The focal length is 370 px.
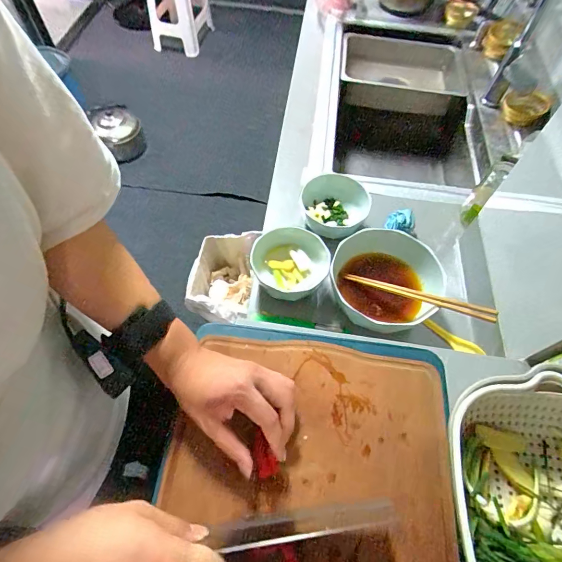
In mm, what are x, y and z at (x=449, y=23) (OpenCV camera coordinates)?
(489, -745, 1059)

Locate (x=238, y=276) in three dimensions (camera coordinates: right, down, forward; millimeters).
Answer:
(-88, -9, 769)

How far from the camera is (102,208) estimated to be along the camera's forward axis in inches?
13.19

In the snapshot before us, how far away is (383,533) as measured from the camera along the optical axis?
0.36 m

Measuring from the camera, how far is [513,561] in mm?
331

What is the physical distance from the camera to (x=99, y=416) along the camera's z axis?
1.248 ft

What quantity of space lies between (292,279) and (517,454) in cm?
37.2

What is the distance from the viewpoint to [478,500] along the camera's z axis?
35.6 cm

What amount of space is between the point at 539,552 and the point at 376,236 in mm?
431

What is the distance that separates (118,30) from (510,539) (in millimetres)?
2769

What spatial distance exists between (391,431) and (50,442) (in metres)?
0.34

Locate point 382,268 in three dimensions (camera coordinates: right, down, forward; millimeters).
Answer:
(178, -22, 645)

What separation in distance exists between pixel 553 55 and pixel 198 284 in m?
0.99

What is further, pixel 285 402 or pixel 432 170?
pixel 432 170

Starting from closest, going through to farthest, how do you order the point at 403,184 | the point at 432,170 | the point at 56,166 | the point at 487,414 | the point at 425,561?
1. the point at 56,166
2. the point at 425,561
3. the point at 487,414
4. the point at 403,184
5. the point at 432,170

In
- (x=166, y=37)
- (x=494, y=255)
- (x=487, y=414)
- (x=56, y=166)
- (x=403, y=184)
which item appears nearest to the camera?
(x=56, y=166)

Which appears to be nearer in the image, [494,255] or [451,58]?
[494,255]

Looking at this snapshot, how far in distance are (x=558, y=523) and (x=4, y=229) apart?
0.54 metres

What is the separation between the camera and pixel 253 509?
358mm

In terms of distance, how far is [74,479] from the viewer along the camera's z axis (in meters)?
0.36

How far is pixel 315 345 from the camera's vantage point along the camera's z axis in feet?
1.45

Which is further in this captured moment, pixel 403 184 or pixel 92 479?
pixel 403 184

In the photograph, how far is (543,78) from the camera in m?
0.79
